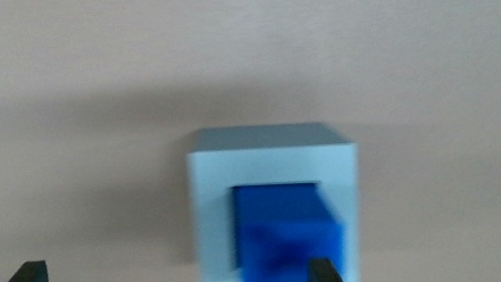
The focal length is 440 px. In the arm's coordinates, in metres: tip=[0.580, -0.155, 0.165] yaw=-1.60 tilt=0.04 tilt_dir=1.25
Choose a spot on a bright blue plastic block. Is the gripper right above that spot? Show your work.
Bright blue plastic block: at (286, 226)
Going straight down, the gripper lands at: (199, 180)
Offset right in the picture ≈ 0.041 m
Offset up in the picture ≈ -0.004 m
Picture right, in the arm's axes = (cos(yaw), sin(yaw)) = (cos(-1.60), sin(-1.60)) = (-0.029, -1.000)
Picture up, in the arm's axes = (-sin(yaw), cos(yaw)) = (1.000, -0.029)
Move = offset right · picture right + offset up · picture up = 0.041 · (-0.029, -1.000) + (-0.004) · (1.000, -0.029) = (-0.005, -0.041) m
Goal = tip + move = (0.580, -0.155) + (-0.005, -0.041) = (0.575, -0.196) m
Length of the move = √((-0.005)² + (-0.041)²) = 0.041 m
Lined up (within 0.02 m)? 0.041 ≥ 0.02, so no
